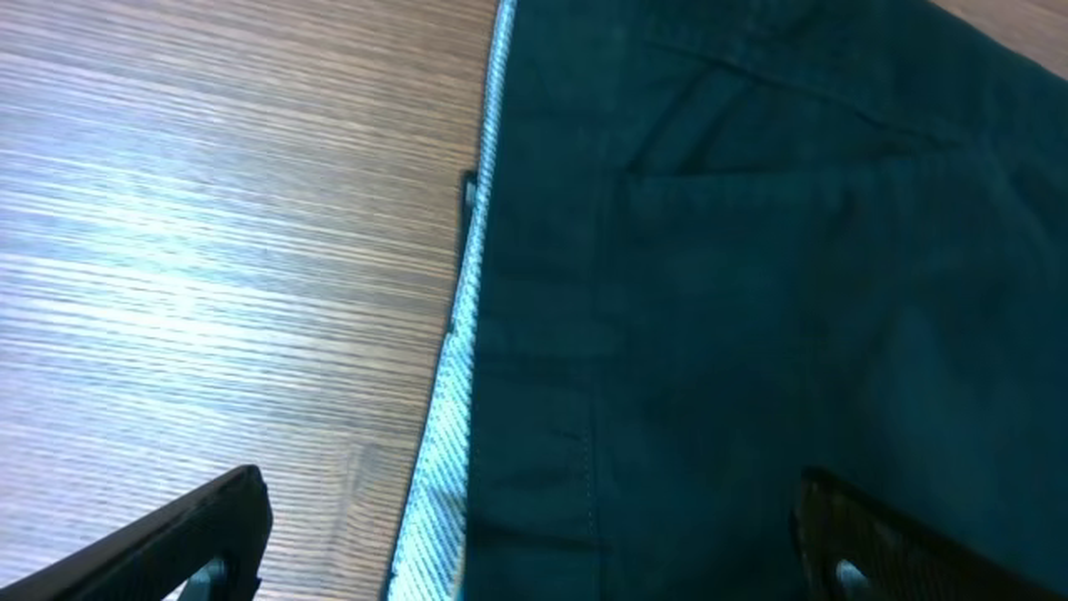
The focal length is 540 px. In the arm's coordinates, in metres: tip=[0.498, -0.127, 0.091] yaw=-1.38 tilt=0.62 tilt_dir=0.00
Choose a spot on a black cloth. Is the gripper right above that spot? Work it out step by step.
Black cloth: pixel (773, 303)
Spot straight below the gripper: (493, 438)
Offset right in the picture ≈ 0.110 m
Offset up in the picture ≈ 0.052 m
Picture right, in the arm's axes = (cos(yaw), sin(yaw)) = (cos(-1.38), sin(-1.38)) = (0.190, -0.982)
Picture up, in the arm's axes = (-sin(yaw), cos(yaw)) = (0.982, 0.190)
Move = offset right × picture right + offset up × picture up = 0.110 × (0.190, -0.982) + 0.052 × (0.982, 0.190) = (0.072, -0.098) m
New position = tip + move = (0.498, -0.127) + (0.072, -0.098) = (0.570, -0.225) m
Length of the move = √(0.072² + (-0.098)²) = 0.122 m
Lined up (within 0.02 m)? 0.122 ≥ 0.02, so no
